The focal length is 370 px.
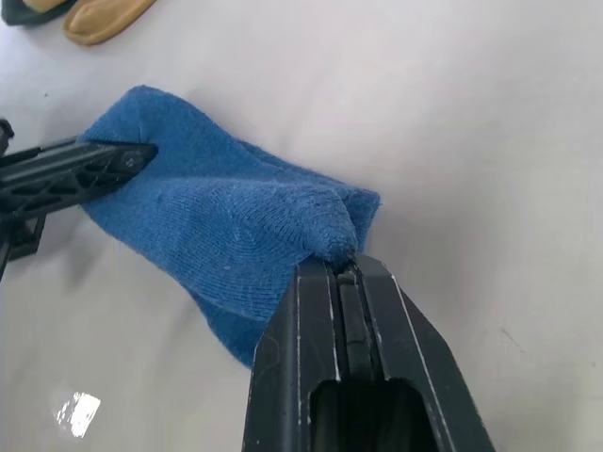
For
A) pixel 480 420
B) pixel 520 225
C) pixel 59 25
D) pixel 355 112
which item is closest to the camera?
pixel 480 420

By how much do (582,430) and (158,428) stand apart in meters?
0.154

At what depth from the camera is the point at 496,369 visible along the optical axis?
125 mm

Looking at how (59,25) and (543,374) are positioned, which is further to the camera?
(59,25)

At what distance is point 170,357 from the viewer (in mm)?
166

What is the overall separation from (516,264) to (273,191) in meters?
0.094

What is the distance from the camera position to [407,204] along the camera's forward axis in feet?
0.521

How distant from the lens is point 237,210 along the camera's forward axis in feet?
0.397

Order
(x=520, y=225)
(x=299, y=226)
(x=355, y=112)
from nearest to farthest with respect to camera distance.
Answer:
(x=299, y=226)
(x=520, y=225)
(x=355, y=112)

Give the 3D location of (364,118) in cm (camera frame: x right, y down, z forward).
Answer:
(3.4, -5.4, 18.7)

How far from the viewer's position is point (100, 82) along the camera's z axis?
0.889ft

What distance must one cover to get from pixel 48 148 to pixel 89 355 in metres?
0.105

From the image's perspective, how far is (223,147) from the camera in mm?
174

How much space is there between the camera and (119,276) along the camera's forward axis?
195 mm

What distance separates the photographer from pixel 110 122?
176 millimetres

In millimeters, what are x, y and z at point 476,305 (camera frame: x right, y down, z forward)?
(65, 29, 134)

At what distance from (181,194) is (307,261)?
0.081 meters

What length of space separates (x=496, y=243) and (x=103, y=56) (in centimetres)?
30.1

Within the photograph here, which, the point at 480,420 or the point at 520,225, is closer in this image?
the point at 480,420

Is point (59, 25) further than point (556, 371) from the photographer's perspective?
Yes

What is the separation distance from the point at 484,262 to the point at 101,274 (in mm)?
186

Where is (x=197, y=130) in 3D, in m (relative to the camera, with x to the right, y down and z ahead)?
(-0.048, -0.046, 0.177)

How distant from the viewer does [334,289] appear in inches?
2.97
